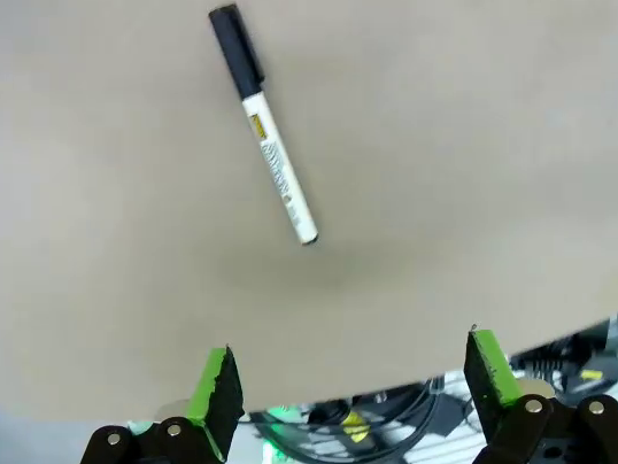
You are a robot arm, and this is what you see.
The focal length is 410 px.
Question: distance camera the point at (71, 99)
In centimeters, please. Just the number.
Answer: 21.6

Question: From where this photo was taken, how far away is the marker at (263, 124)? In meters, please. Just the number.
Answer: 0.218

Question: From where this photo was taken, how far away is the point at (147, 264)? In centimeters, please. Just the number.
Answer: 25.6

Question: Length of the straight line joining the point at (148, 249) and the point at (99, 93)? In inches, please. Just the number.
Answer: 4.0

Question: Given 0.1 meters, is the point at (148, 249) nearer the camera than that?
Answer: No.

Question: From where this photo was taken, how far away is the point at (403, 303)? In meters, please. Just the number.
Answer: 0.267

